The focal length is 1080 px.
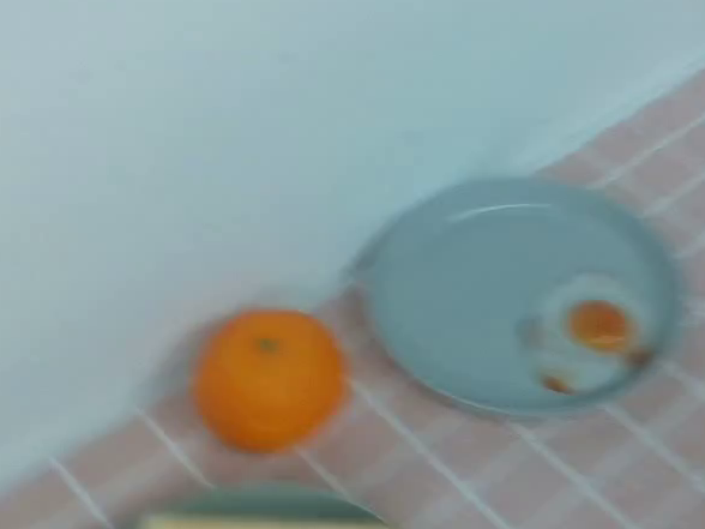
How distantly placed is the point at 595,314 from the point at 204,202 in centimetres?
23.3

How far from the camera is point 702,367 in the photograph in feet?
2.020

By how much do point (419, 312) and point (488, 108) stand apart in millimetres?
131

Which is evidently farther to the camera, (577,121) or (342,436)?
(577,121)

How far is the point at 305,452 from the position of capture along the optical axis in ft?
1.913

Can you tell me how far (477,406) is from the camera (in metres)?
0.589

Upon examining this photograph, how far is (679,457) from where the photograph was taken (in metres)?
0.571

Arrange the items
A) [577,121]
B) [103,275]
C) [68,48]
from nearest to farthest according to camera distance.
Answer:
1. [68,48]
2. [103,275]
3. [577,121]

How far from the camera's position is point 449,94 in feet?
2.056

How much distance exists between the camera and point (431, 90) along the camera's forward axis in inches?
24.25

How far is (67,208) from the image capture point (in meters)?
0.505

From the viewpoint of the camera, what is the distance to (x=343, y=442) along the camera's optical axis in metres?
0.588

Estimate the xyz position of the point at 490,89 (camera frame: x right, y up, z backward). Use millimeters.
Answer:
(83, 104, -650)

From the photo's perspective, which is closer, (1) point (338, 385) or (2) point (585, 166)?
(1) point (338, 385)

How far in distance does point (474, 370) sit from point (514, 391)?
0.028m

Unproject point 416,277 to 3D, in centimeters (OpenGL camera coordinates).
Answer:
(3.9, -0.8, -66.6)

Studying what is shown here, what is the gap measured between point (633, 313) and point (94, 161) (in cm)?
31.7

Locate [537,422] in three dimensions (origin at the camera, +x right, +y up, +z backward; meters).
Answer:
(0.102, -0.088, -0.591)

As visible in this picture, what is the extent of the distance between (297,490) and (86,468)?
0.381 ft

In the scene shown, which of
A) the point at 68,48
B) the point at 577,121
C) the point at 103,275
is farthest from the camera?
the point at 577,121

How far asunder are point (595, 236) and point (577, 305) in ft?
0.202

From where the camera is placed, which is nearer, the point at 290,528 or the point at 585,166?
the point at 290,528

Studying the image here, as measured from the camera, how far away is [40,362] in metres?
0.552
